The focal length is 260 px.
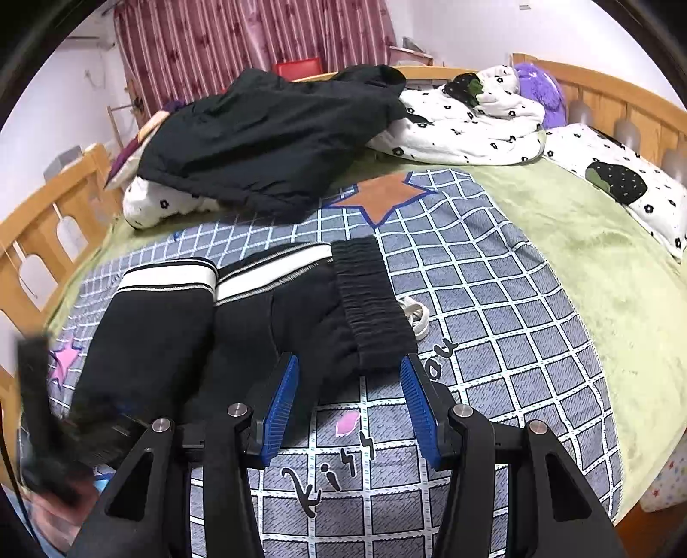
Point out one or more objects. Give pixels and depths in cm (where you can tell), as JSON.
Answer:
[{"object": "pants", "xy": [240, 326], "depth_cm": 24.9}, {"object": "bed", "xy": [579, 240]}, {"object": "gathered waistband", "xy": [369, 301], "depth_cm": 24.6}]

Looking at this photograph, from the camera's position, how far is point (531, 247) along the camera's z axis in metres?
0.27

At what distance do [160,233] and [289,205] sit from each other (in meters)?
0.45

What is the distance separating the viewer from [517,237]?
0.28 m

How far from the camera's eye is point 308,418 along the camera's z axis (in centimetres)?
20.6

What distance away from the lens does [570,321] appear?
20.2 cm

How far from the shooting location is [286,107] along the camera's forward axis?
1.260ft

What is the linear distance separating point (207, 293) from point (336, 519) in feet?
0.85

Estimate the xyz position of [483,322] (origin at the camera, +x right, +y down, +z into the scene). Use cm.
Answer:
(13.4, 2.9, 23.8)

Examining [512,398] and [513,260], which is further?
[513,260]

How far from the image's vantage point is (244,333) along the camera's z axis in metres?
0.24

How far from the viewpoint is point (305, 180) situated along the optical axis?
406 mm

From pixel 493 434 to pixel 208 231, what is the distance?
1.772ft

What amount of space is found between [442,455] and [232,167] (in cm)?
50.4

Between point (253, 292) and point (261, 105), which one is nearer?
point (253, 292)

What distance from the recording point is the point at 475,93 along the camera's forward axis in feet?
2.01

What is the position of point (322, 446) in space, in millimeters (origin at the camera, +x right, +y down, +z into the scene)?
(-20, 123, 187)

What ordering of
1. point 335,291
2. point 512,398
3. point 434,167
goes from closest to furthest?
point 512,398 < point 335,291 < point 434,167
